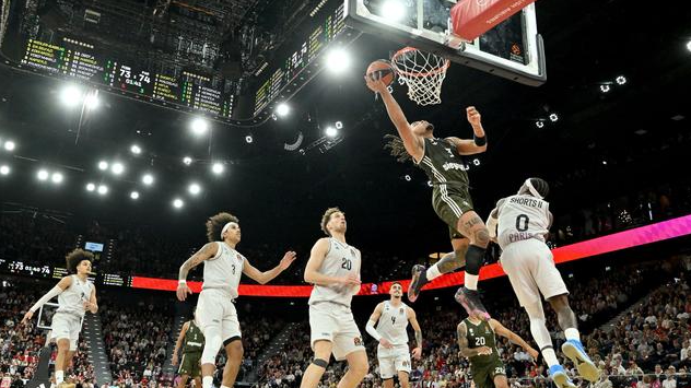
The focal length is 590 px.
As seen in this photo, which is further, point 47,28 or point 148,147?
point 148,147

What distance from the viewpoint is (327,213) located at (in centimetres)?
643

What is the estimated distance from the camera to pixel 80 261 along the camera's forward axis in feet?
31.5

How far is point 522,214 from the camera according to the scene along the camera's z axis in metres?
5.48

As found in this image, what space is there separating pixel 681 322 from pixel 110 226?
2661 centimetres

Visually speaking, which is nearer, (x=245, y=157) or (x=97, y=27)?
(x=97, y=27)

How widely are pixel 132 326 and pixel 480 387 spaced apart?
24.3 metres

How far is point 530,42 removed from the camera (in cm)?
818

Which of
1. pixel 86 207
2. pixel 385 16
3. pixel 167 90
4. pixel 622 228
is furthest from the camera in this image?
pixel 86 207

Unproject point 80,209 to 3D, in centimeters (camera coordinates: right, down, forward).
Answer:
(-1379, 80, 3086)

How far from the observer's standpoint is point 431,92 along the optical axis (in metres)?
8.92

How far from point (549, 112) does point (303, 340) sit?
54.9ft

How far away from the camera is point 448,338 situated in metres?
23.2

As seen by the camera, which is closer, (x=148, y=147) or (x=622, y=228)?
(x=622, y=228)

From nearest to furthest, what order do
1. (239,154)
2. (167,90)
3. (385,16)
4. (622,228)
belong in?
(385,16) < (167,90) < (622,228) < (239,154)

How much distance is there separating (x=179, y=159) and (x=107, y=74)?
35.9 ft

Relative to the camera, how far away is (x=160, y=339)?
91.4ft

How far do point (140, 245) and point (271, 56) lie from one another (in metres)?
18.4

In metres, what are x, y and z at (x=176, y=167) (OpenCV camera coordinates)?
(-7.80, -1.21, 27.42)

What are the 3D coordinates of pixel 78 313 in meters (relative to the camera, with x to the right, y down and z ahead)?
(-4.23, 1.88, 9.38)

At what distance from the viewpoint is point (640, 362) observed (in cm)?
1388

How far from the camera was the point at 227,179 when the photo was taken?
28.9 metres

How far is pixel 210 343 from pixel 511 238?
11.1ft
